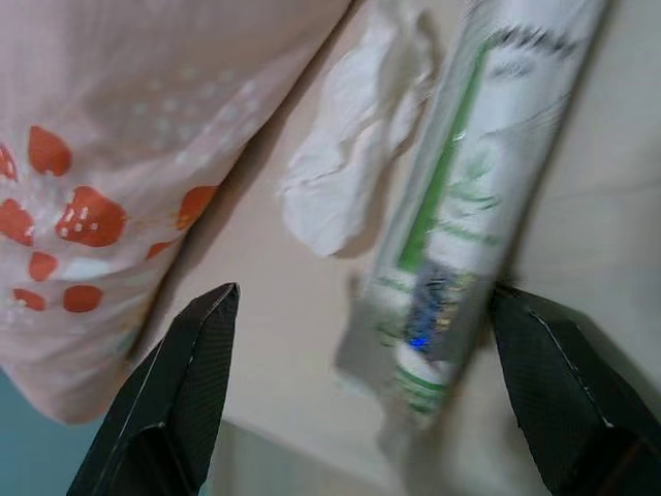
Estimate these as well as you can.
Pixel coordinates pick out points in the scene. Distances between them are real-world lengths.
what is distance between the spot at x=268, y=153 and the spot at x=607, y=153
Answer:
approximately 16.5 centimeters
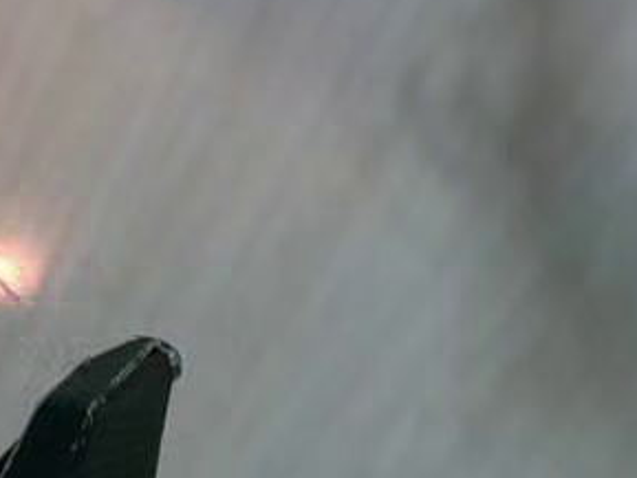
what is distance between the spot at x=437, y=335 and the spot at x=371, y=338
Answer:
approximately 5.4 centimeters
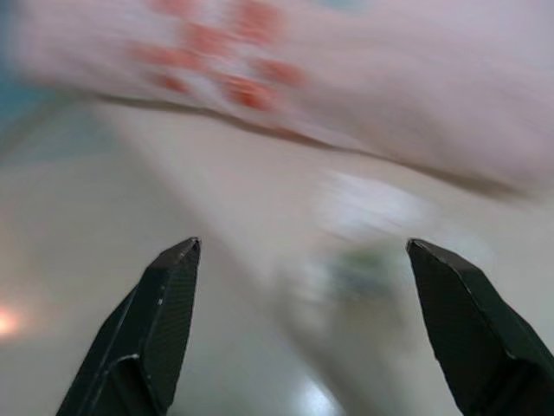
what is distance between the spot at x=318, y=234 and the spot at x=190, y=291
Answer:
approximately 24.0 centimeters
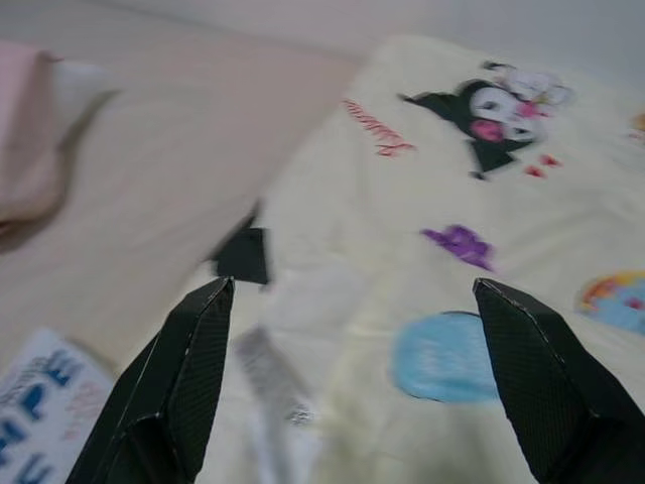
what is distance between the spot at x=372, y=125 and the spot at x=360, y=223
Answer:
approximately 18.6 centimeters
